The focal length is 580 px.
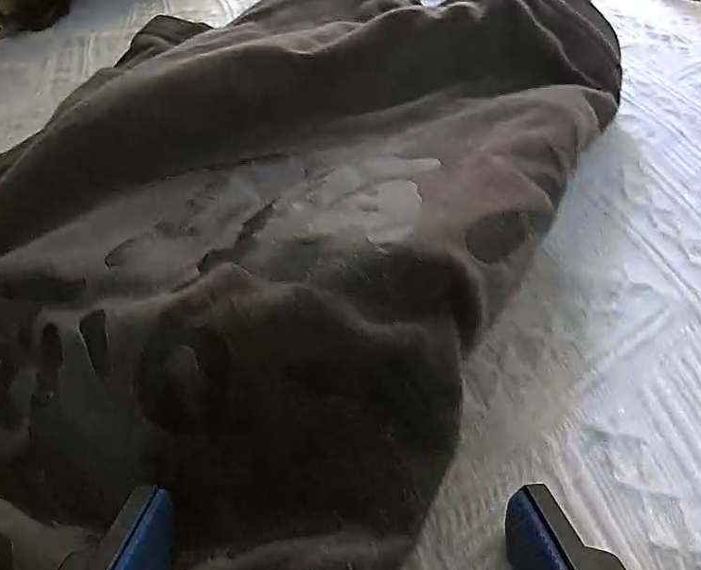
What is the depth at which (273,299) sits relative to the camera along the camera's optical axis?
0.384 feet

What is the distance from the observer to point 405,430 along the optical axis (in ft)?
0.372

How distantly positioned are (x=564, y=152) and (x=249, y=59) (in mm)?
105

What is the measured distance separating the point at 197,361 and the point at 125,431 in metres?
0.024

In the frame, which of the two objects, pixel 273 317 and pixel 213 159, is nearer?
pixel 273 317

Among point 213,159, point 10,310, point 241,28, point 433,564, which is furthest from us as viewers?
point 241,28

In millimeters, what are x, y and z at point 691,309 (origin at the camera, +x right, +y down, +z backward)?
(101, 5, -151)

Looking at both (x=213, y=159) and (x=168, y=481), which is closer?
(x=168, y=481)

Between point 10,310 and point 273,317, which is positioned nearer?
point 273,317

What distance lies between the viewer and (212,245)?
0.470 feet

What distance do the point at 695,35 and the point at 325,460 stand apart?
14.14 inches

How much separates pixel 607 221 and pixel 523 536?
0.388 feet

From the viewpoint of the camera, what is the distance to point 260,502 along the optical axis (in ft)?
0.368

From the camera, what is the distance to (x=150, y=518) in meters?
0.098

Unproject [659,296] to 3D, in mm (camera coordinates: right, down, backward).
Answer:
(92, 2, -156)

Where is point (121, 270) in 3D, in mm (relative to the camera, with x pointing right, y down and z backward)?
(-58, -4, -139)

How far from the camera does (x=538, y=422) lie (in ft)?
0.428

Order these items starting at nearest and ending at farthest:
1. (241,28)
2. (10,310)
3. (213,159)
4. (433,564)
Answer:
(433,564), (10,310), (213,159), (241,28)

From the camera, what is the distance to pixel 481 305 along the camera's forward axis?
0.402ft

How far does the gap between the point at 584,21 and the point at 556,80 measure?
0.116 feet

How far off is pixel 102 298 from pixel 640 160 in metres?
0.196

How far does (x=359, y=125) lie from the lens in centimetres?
18.9

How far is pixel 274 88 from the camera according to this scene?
185mm
